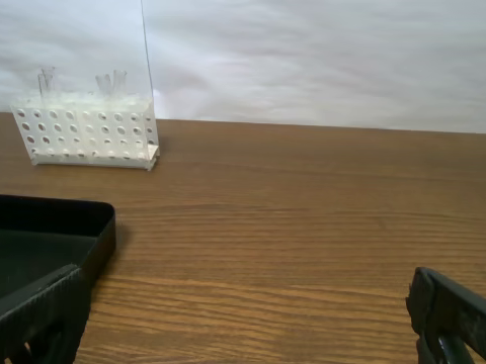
Compute the distance between the fingertips and the tray located at <21, 243>. Measure in centimetres. Answer in a sentence. -> The gap from the gripper tips to the tray located at <21, 243> is around 34.0 centimeters.
Compute the distance between the fingertips and the rack located at <87, 130>. Measure in centimetres. Answer in a sentence. -> The gap from the gripper tips to the rack located at <87, 130> is around 42.3 centimeters.
